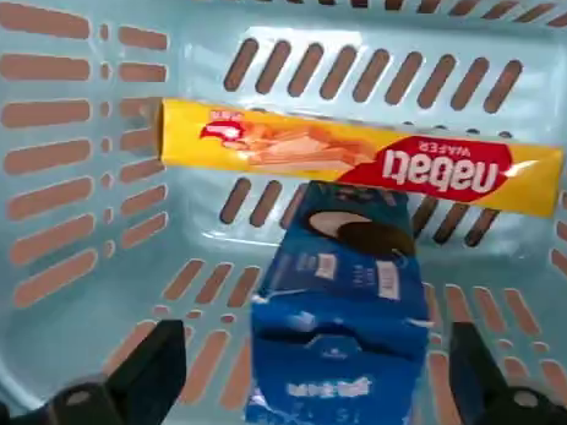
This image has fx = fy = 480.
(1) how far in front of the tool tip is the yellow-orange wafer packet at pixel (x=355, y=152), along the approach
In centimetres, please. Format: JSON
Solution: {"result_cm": 8}
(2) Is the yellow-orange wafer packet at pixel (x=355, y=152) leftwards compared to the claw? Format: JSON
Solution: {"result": false}
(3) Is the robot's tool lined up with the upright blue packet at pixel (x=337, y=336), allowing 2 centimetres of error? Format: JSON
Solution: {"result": true}
